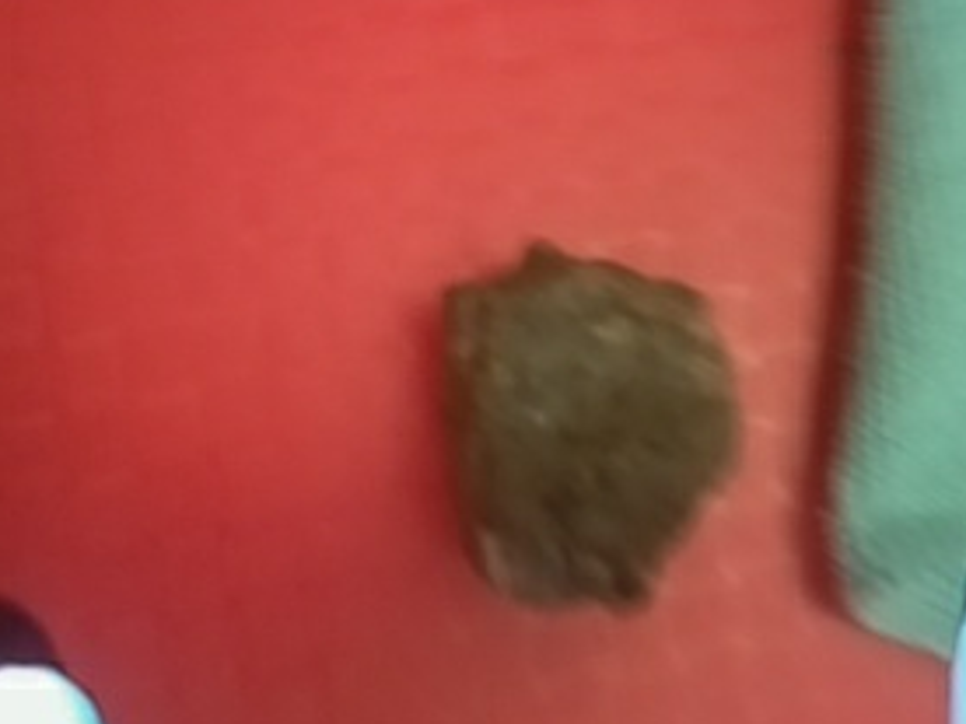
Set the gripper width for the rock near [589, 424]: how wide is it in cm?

3.2 cm

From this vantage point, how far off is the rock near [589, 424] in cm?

12.2 cm

